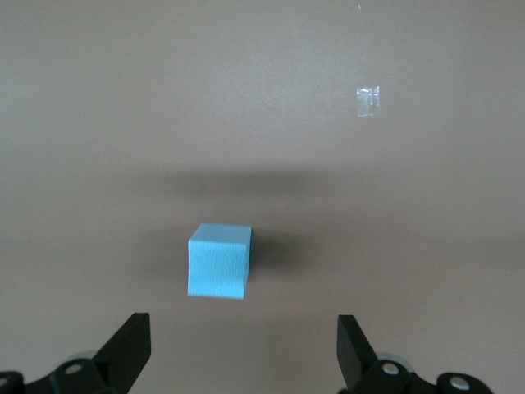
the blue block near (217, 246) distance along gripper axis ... 16 centimeters
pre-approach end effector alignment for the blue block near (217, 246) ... left by 4 centimeters / up by 0 centimeters
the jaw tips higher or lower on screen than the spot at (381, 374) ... higher
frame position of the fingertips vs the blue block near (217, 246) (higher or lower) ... lower
